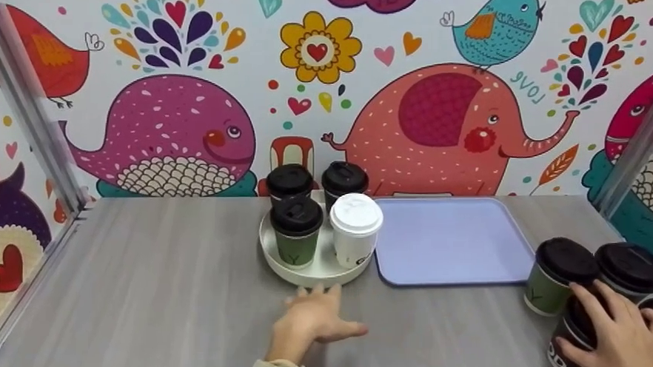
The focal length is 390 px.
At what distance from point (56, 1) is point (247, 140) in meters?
0.384

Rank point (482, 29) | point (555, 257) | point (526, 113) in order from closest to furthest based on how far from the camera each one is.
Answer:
1. point (555, 257)
2. point (482, 29)
3. point (526, 113)

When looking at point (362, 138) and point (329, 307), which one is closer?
point (329, 307)

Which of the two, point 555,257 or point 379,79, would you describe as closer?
point 555,257

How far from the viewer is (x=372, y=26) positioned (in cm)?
65.2

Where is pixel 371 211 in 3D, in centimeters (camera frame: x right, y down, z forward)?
(7.6, 4.7, 65.5)

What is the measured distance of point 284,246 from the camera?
2.190 ft

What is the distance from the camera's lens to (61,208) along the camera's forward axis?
2.712 feet

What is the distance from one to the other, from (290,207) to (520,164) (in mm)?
540

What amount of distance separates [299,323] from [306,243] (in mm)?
227

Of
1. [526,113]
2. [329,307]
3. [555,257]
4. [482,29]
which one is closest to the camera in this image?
[329,307]

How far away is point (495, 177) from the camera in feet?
2.849

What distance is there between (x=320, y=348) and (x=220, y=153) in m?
0.431

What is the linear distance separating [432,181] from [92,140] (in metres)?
0.721

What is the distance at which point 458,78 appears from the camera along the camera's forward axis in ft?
2.349

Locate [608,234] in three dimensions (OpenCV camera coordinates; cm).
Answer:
(59.8, 10.8, 83.0)

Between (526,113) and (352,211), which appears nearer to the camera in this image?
(352,211)

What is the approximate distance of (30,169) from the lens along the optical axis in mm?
739

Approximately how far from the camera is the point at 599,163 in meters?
0.852

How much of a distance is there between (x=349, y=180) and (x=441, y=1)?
1.112ft

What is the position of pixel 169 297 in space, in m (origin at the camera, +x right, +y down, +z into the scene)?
(-0.268, 0.193, 0.660)

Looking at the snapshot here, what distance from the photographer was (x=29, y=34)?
2.089ft

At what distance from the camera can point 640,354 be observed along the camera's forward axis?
465 mm
